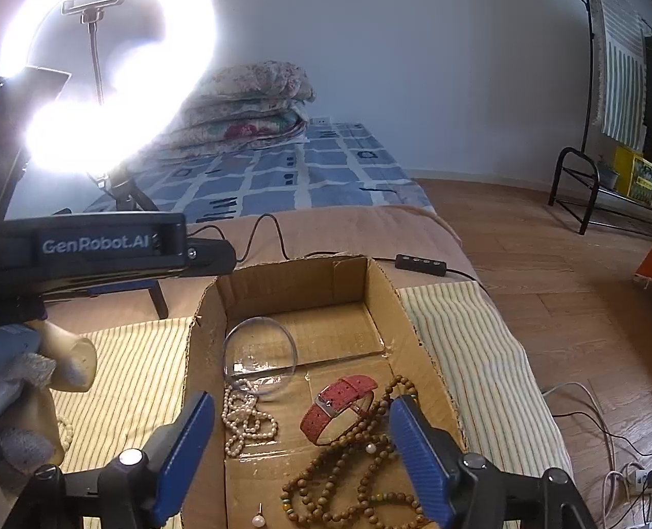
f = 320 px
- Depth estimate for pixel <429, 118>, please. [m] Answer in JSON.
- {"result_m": 1.463}
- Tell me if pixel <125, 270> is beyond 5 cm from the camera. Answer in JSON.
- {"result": true}
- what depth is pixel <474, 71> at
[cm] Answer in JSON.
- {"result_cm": 128.2}
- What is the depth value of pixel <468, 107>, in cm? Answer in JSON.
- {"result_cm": 141.0}
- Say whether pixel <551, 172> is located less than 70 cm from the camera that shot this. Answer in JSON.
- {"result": false}
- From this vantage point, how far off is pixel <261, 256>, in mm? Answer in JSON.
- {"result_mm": 449}
